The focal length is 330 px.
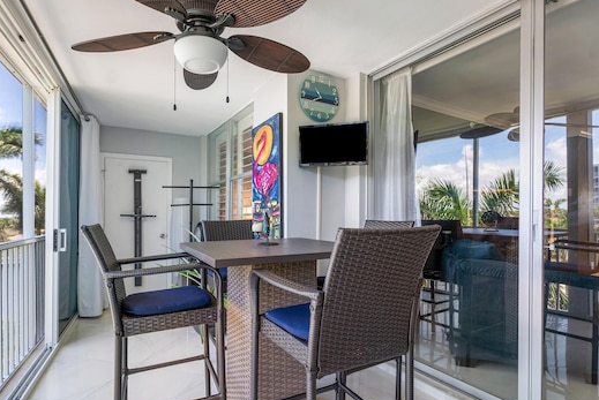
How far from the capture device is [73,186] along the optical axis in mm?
3547

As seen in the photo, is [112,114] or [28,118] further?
[112,114]

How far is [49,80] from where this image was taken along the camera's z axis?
8.65 feet

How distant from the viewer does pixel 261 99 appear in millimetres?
3318

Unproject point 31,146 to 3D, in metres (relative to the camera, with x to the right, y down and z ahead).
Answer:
(-2.18, -0.43, 2.57)

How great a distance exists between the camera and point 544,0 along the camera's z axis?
1.87 meters

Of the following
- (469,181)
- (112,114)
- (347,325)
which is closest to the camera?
(347,325)

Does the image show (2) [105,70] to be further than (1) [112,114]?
No

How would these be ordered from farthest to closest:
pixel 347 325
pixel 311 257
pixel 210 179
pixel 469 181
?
pixel 210 179
pixel 469 181
pixel 311 257
pixel 347 325

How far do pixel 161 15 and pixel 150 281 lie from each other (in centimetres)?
405

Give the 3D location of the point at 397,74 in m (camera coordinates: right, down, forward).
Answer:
(0.83, -1.07, 2.81)

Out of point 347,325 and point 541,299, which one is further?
point 541,299

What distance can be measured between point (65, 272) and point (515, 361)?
3832mm

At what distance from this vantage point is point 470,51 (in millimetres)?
2335

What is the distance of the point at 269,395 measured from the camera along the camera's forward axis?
5.43ft

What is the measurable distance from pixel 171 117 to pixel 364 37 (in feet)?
9.38

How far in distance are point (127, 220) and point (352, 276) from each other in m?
4.53

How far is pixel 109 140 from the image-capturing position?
15.3 feet

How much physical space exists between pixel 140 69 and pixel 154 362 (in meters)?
2.49

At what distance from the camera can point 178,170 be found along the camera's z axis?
5.13 metres

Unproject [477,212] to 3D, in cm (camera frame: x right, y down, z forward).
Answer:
(118, 8, 224)

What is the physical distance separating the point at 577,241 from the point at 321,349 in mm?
1555

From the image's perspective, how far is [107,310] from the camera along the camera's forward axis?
4.05 m
